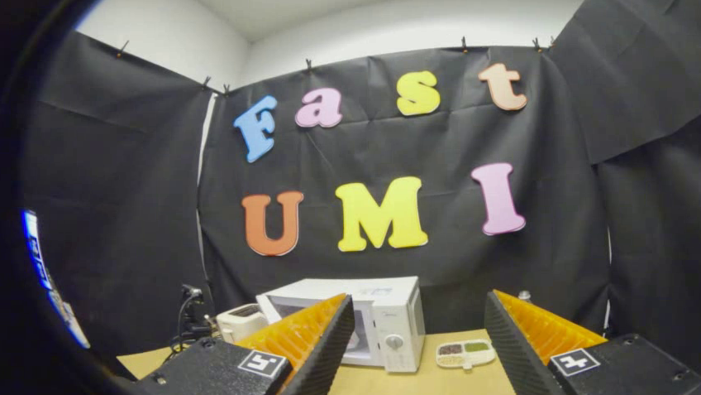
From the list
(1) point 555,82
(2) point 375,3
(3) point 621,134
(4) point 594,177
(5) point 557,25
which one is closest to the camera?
(3) point 621,134

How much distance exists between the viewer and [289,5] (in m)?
1.751

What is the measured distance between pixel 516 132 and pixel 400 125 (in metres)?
0.487

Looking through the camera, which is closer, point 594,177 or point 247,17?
point 594,177

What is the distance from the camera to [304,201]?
3.603 ft

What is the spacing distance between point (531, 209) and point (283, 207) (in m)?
1.007

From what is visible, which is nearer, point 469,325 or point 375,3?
point 469,325

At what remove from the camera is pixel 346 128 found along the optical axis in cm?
113.6

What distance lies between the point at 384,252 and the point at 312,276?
0.315m

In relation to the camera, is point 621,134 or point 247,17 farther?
point 247,17

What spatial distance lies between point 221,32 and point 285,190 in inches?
76.03

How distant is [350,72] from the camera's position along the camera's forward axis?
119.4 cm

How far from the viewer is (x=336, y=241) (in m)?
1.036

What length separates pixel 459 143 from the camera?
3.182ft

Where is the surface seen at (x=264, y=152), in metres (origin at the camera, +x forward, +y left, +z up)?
(1.202, 0.414, 0.233)

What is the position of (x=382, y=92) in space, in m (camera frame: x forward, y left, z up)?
(1.118, -0.126, 0.543)

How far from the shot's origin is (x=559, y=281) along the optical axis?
28.32 inches

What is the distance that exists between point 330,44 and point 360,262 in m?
1.758

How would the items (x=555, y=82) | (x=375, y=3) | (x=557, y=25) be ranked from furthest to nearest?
(x=375, y=3) → (x=557, y=25) → (x=555, y=82)

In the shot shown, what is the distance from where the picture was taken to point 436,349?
0.650 m

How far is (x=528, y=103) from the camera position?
0.873 metres

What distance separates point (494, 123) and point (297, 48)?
1.723 m

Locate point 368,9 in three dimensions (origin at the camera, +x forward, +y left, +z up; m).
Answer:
(1.698, -0.033, 1.772)
